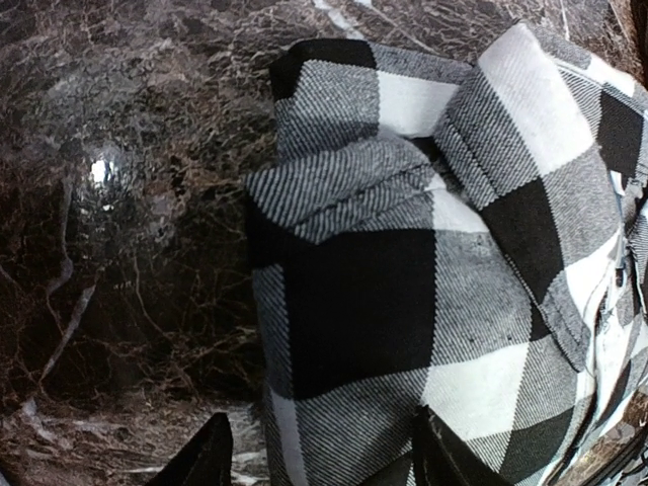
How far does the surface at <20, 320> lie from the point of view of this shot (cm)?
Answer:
8 cm
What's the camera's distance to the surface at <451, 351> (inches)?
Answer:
3 in
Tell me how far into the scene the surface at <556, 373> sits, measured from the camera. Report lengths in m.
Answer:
0.10 m
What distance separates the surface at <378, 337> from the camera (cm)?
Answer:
7 cm
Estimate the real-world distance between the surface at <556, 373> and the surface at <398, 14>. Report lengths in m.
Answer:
0.14 m
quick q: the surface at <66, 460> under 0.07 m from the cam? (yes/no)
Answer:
no
